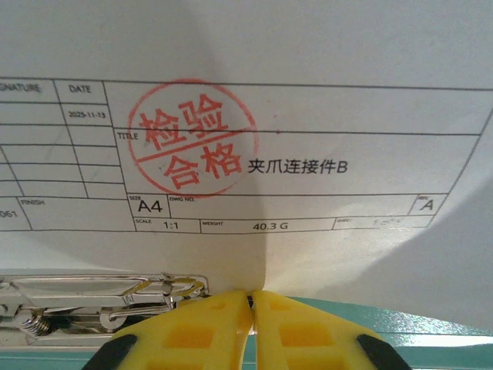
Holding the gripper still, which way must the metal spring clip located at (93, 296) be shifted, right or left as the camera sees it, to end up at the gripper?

right

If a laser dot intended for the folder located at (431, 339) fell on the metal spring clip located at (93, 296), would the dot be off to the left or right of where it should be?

left

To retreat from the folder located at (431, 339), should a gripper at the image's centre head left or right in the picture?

left

